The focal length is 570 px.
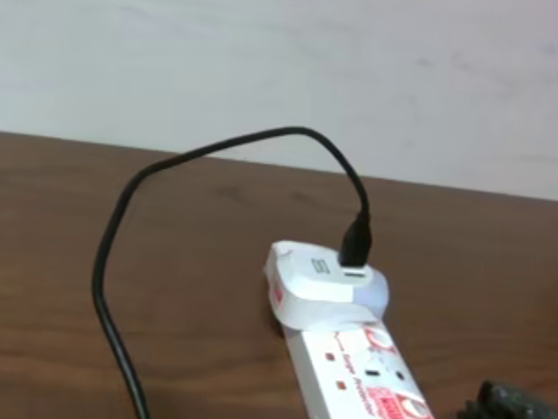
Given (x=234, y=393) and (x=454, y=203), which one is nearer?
(x=234, y=393)

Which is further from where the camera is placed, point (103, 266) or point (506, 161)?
point (506, 161)

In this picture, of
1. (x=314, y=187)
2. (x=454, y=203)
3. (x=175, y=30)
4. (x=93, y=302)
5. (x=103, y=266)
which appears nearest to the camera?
(x=93, y=302)

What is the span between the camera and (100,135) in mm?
597

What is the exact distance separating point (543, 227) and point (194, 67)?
1.334ft

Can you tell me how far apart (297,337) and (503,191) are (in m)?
0.459

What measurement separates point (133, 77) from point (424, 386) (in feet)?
1.309

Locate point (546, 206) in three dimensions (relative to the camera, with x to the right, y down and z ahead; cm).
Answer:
(30.1, -0.1, 72.1)

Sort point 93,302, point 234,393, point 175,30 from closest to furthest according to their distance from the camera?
point 234,393
point 93,302
point 175,30

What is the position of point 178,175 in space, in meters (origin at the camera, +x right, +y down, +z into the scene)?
(-0.102, -0.034, 0.568)

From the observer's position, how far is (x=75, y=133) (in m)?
0.590

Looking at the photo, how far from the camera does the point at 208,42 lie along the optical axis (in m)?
0.576

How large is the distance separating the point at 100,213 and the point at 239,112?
213 mm

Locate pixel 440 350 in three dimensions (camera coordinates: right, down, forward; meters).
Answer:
(0.109, 0.098, 0.417)

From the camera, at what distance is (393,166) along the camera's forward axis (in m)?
0.688

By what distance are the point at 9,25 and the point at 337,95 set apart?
344 mm

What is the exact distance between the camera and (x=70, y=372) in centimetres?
30.4

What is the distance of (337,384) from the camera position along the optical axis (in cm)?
32.1

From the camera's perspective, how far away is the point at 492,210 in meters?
0.673

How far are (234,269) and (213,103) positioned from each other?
9.16 inches

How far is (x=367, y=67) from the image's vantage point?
62.3 centimetres

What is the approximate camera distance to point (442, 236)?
583 millimetres

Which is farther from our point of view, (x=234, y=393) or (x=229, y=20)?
(x=229, y=20)
